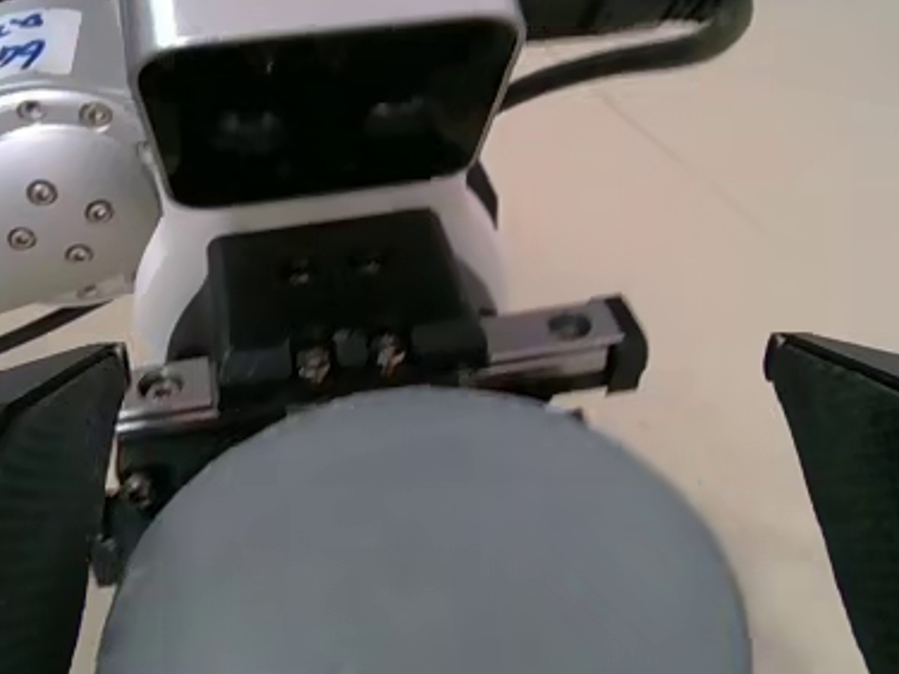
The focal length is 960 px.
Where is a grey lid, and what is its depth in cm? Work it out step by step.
Position in the image: (436, 586)
Endpoints: (106, 628), (744, 628)
Span in pixels = 744 − 106 = 638 px
Actual span ≈ 5.2 cm
Depth = focal length × actual span / span in pixels = 960 × 5.2 / 638 = 7.8 cm
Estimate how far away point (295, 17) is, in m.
0.09
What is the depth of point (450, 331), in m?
0.13
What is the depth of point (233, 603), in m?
0.08
